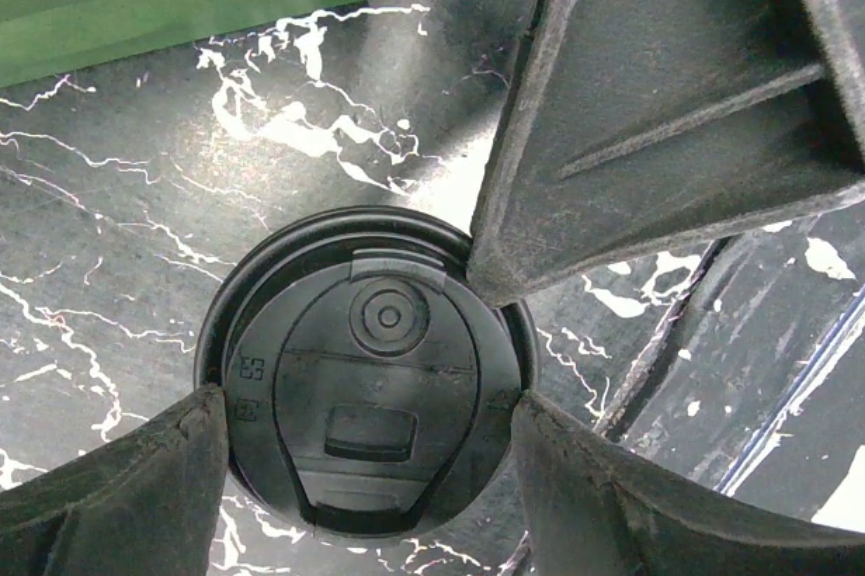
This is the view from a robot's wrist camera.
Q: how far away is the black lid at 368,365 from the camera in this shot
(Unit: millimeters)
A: I'd estimate 141 mm.
